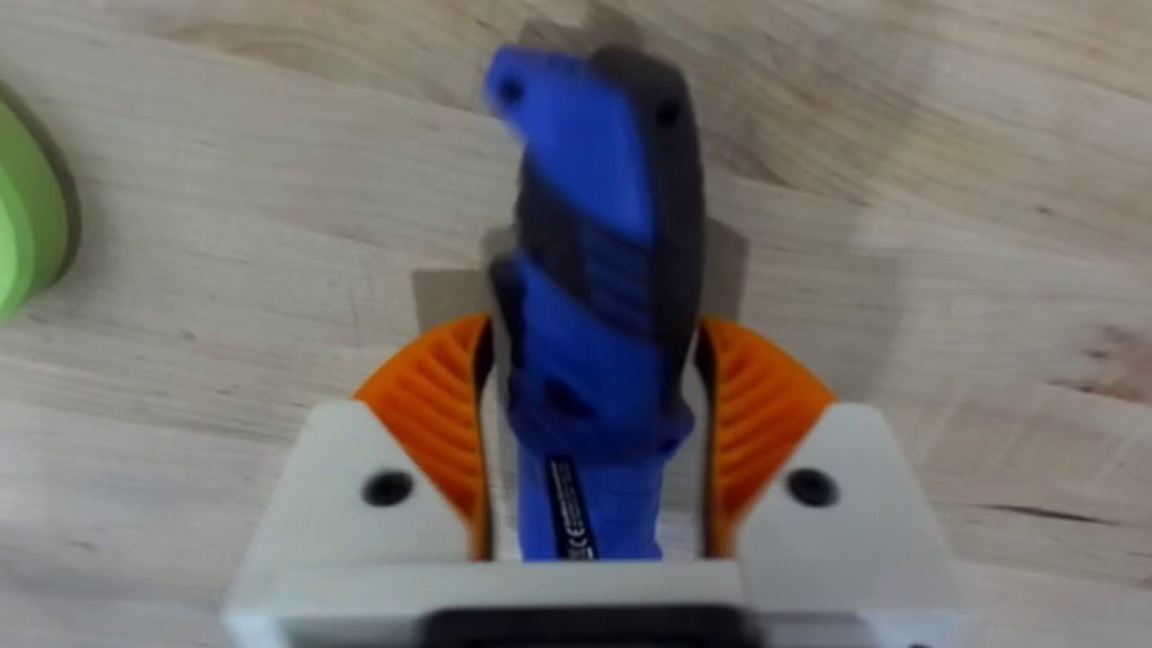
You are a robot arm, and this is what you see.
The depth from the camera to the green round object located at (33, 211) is 6.8 inches.
